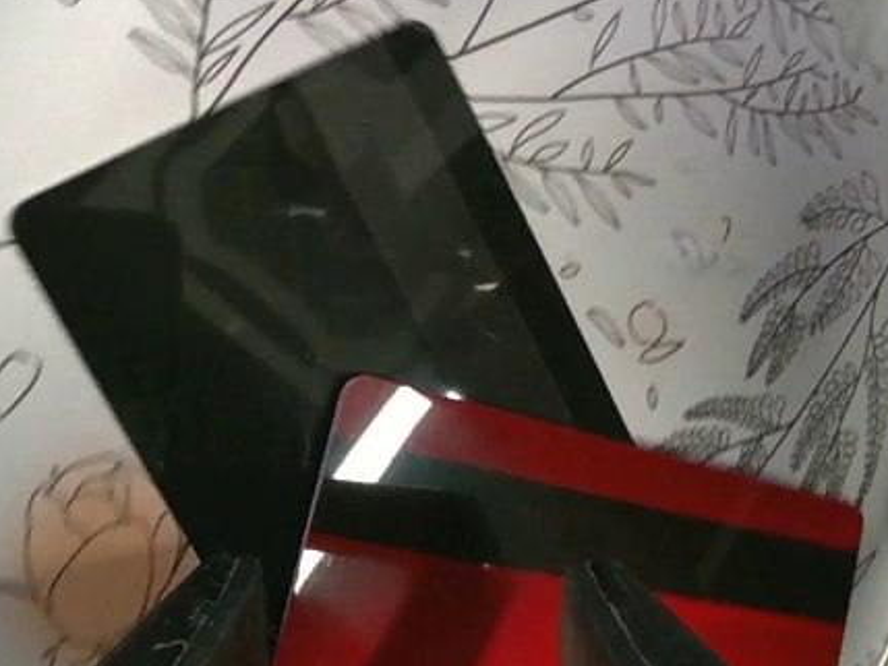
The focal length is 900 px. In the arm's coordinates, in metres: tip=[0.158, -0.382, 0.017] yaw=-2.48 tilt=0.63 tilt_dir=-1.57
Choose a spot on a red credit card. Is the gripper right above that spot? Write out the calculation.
Red credit card: at (470, 497)
Where the gripper would land: (386, 586)
Gap right in the picture ≈ 0.011 m
Gap up in the picture ≈ 0.009 m
Picture right, in the arm's axes = (cos(yaw), sin(yaw)) = (cos(-2.48), sin(-2.48)) = (-0.789, -0.614)
Picture up, in the arm's axes = (-sin(yaw), cos(yaw)) = (0.614, -0.789)
Move = gap right × picture right + gap up × picture up = 0.011 × (-0.789, -0.614) + 0.009 × (0.614, -0.789) = (-0.003, -0.014) m
New position = tip + move = (0.158, -0.382) + (-0.003, -0.014) = (0.155, -0.396) m
Length of the move = √((-0.003)² + (-0.014)²) = 0.014 m
Lined up (within 0.02 m)? 0.014 < 0.02, so yes
